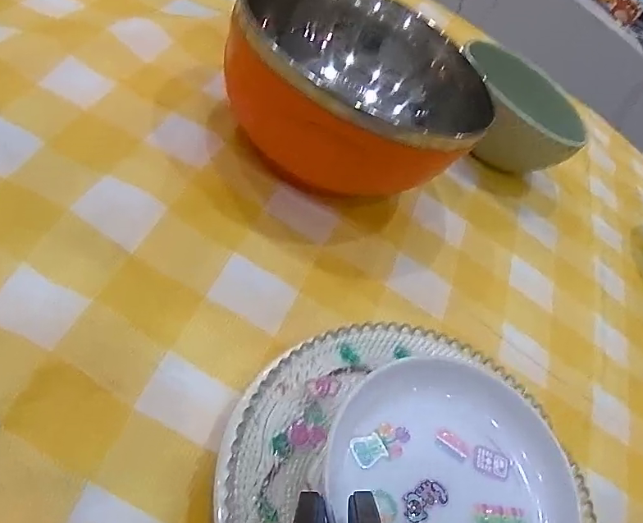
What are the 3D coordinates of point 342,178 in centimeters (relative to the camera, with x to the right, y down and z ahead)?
(0.9, -3.5, 25.5)

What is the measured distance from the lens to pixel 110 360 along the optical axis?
7.51 inches

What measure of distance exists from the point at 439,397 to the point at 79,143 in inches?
7.00

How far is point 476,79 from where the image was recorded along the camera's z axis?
0.946ft

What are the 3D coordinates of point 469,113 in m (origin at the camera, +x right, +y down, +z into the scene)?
(0.068, -0.071, 0.276)

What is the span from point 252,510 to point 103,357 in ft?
0.232

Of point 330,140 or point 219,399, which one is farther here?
point 330,140

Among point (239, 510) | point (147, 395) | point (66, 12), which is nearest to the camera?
point (239, 510)

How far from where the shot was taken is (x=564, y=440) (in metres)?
0.260

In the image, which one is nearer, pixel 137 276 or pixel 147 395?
pixel 147 395

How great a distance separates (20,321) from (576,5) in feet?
5.424

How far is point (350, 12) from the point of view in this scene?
29.1cm

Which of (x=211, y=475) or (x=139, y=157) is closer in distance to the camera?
(x=211, y=475)

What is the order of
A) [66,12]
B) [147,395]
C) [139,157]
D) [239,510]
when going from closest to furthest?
1. [239,510]
2. [147,395]
3. [139,157]
4. [66,12]

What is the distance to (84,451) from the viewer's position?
0.168m

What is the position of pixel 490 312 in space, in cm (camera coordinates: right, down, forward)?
(8.3, 2.4, 29.2)

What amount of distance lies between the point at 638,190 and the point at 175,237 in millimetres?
428

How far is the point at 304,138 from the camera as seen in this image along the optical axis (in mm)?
237

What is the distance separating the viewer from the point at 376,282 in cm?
26.8

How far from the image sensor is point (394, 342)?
0.756 feet

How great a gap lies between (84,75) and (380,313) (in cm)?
18.0

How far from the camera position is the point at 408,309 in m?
0.266

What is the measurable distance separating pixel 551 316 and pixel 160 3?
288mm
